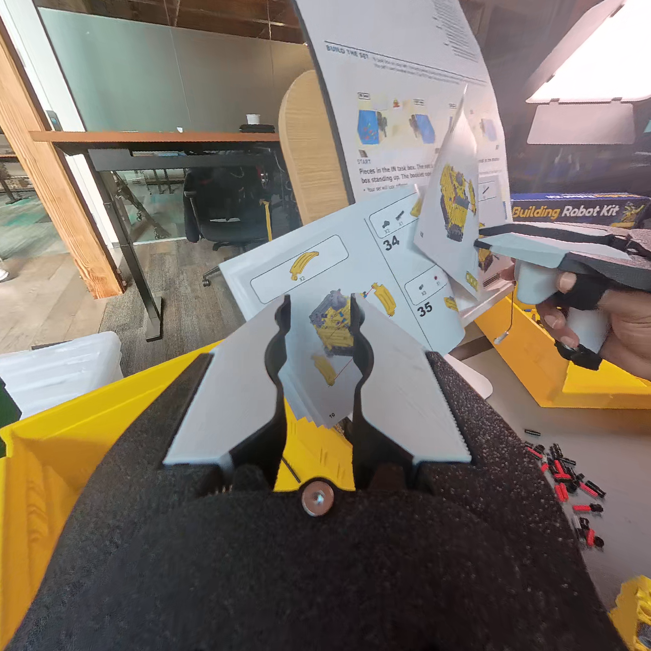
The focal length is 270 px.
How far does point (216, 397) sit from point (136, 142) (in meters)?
1.500

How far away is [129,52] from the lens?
2.430 meters

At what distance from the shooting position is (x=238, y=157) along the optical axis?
1364 millimetres

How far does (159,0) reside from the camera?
2377 millimetres

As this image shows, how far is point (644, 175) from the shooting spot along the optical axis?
51.9 centimetres

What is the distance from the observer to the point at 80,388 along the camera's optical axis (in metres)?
0.777

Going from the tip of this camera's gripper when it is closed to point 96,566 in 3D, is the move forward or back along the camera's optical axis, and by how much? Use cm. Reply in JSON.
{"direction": "back", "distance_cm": 10.6}

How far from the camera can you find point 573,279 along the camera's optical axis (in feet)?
0.715

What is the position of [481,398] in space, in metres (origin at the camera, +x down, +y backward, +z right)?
(0.021, -0.078, 0.044)

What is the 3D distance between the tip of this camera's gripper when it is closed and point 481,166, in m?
0.297

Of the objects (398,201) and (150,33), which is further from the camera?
(150,33)

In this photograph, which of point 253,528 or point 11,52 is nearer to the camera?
point 253,528

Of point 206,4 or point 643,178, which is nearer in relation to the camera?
point 643,178

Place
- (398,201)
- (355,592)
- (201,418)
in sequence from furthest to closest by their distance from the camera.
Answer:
(398,201) → (201,418) → (355,592)

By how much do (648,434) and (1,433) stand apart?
27.78 inches

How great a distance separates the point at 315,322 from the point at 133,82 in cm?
369.6

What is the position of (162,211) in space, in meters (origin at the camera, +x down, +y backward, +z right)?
(-1.588, -3.791, -2.266)

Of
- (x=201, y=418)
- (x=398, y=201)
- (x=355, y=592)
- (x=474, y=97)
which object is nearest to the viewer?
(x=355, y=592)

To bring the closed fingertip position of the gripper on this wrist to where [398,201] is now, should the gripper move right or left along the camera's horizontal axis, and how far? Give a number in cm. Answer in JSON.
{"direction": "right", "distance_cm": 5.5}

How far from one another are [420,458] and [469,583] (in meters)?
0.023

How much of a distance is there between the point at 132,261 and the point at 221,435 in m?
1.922

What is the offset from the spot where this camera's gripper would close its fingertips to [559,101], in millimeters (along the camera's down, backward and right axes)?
(-399, -351, 432)

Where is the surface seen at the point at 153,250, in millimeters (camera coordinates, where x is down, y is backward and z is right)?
(-812, -2952, -1863)

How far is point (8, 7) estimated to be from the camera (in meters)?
2.019

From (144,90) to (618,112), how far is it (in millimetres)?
3568

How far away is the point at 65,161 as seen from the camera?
1698 millimetres

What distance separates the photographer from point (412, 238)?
0.214 m
